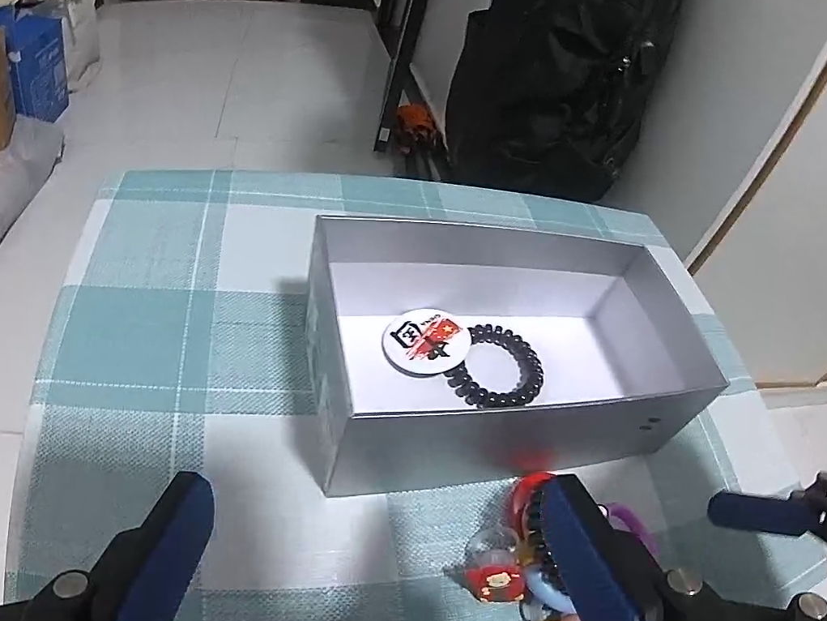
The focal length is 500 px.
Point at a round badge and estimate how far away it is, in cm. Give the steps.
Location: (423, 342)
Edge pixels: (381, 348), (471, 337)
Span in pixels = sqrt((471 - 381)**2 + (348 - 337)**2) = 91 px
Actual span ~ 4.4 cm
Distance = focal length * actual span / span in pixels = 500 * 4.4 / 91 = 24.2 cm
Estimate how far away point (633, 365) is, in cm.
25.4
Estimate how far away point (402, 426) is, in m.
0.153
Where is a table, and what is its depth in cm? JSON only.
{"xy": [150, 306], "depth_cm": 22.8}
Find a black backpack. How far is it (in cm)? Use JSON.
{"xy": [571, 46], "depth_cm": 39.5}
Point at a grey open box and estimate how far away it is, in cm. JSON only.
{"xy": [539, 443], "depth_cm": 18.6}
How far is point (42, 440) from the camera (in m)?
0.173
